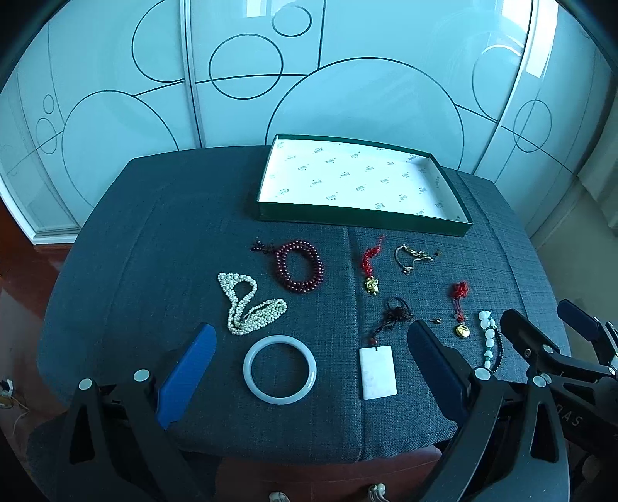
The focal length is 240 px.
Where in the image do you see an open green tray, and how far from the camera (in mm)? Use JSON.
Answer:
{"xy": [363, 213], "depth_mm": 303}

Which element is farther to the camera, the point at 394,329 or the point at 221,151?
the point at 221,151

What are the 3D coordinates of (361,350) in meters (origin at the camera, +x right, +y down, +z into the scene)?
(0.051, 0.093, 0.224)

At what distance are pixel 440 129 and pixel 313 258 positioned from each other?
45.3 centimetres

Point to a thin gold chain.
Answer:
[411, 257]

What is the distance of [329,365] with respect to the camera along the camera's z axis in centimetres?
21.6

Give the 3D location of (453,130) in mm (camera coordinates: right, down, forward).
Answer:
(342, -307, 432)

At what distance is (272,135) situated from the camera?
46.9 cm

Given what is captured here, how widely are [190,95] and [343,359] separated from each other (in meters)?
0.549

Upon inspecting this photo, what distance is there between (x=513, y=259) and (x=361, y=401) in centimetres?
37.7

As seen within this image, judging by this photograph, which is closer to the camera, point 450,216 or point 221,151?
point 450,216

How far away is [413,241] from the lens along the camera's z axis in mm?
321

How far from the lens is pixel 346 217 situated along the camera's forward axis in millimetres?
312

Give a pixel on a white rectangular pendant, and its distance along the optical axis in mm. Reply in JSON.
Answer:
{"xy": [377, 373], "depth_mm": 210}

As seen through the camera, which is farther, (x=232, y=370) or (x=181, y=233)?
(x=181, y=233)

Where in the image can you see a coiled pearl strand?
(262, 316)

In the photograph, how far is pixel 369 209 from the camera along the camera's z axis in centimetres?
29.7

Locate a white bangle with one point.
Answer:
(280, 369)

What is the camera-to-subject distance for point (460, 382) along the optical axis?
6.1 cm

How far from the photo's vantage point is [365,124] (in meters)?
0.445

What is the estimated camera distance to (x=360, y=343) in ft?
0.759

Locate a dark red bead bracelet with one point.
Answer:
(299,265)

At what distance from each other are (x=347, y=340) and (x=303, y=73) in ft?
1.515
